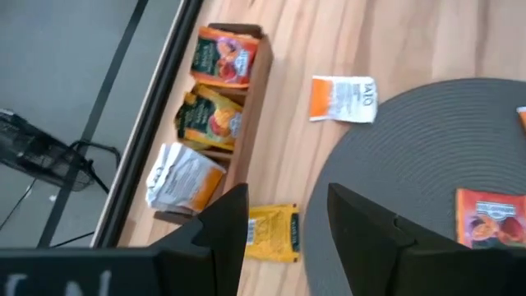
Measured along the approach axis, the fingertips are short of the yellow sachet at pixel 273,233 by 6.2 inches.
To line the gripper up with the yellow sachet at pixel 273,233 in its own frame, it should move 0.1 inches left and 5.4 inches down.
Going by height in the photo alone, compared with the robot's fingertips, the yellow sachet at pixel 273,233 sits lower.
